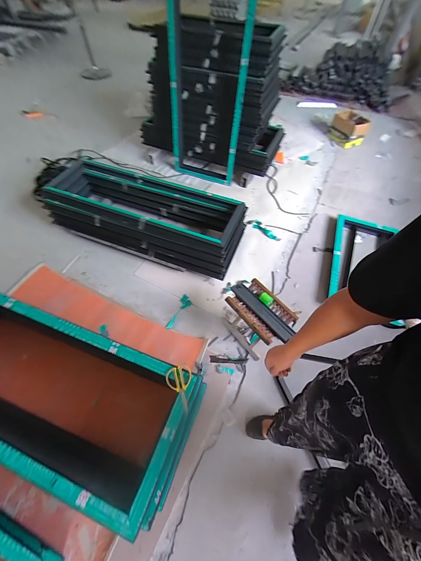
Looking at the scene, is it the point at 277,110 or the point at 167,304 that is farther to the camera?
the point at 277,110

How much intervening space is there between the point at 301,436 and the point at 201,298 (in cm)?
105.7

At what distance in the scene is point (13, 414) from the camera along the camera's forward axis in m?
1.099

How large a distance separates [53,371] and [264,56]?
2.259 metres

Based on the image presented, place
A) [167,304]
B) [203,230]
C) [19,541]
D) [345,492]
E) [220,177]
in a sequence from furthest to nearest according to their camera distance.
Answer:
[220,177]
[203,230]
[167,304]
[19,541]
[345,492]

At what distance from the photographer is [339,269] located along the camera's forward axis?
5.481 feet

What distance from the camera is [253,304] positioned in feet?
4.126

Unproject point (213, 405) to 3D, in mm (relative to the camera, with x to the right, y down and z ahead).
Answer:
(16, 646, 1198)

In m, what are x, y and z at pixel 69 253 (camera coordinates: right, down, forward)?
(-1.181, -0.227, 1.934)

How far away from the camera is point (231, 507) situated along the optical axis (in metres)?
1.048

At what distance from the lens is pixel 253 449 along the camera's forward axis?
123.7cm

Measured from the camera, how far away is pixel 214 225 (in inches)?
72.37

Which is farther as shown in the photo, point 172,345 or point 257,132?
point 257,132

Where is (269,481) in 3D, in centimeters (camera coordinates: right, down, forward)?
(29.4, 99.6, 114.5)

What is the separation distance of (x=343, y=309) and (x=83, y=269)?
1.753m

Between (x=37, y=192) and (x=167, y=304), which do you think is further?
(x=37, y=192)

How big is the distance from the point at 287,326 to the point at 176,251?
2.833 feet

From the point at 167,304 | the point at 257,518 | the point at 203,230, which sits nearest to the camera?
the point at 257,518

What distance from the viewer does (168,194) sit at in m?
1.798

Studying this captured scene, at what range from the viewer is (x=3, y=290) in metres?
1.922

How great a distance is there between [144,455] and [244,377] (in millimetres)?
601

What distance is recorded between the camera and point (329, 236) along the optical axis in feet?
6.111

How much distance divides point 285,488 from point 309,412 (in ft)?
2.948
